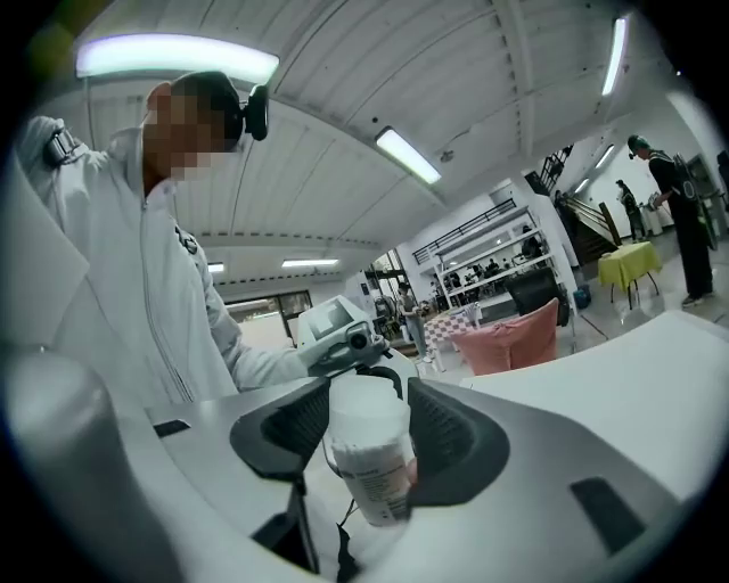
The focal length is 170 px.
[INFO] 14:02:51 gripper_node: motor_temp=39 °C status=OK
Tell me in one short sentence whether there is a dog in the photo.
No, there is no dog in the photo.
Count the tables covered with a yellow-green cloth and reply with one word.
One
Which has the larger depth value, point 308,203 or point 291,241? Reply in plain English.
Looks like point 291,241.
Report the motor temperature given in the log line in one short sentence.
The motor temperature is 39 °C.
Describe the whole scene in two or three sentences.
A gripper with dark pads holds a whitish, translucent container in a large indoor space with a white ceiling and bright strip lights. A person in a white zip-up jacket stands close by on the left, holding a pale device. Shelves, a staircase, a covered table and several other people can be seen in the background.
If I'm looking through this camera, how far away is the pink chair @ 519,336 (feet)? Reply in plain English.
About 2.3 ft.
